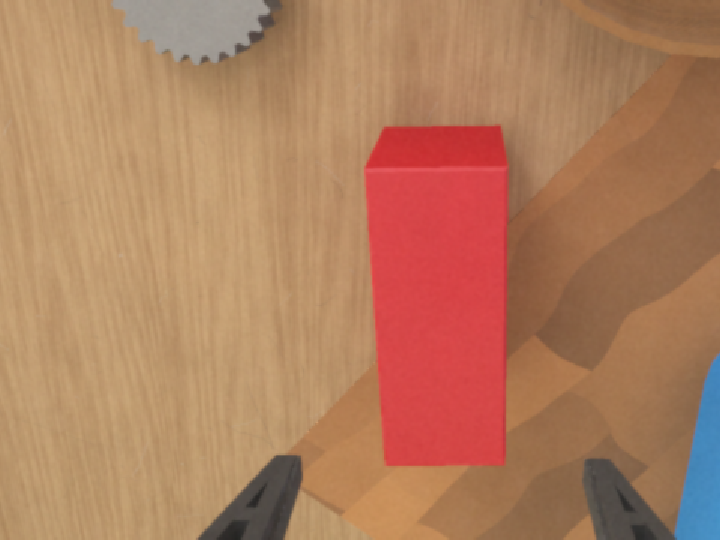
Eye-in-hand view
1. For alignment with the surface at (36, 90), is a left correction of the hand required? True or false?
true
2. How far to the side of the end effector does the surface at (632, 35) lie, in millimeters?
48 mm to the right
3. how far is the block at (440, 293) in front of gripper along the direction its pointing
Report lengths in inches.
about 2.5 in
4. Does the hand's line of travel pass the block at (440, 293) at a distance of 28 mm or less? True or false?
true
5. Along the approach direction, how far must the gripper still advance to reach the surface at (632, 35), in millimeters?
about 64 mm
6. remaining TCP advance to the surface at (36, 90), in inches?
about 4.6 in
